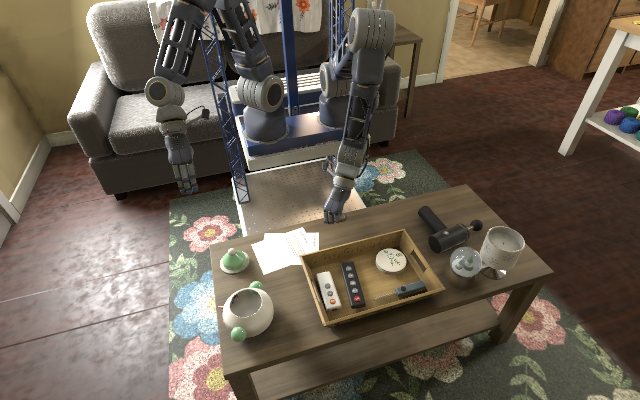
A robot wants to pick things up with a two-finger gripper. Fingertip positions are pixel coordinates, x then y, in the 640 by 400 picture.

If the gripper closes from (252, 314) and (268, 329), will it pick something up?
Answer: Yes

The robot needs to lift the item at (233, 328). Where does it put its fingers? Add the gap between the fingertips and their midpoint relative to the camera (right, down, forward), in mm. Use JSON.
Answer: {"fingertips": [[255, 304], [279, 307]], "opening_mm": 66, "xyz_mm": [-144, 289, 983]}

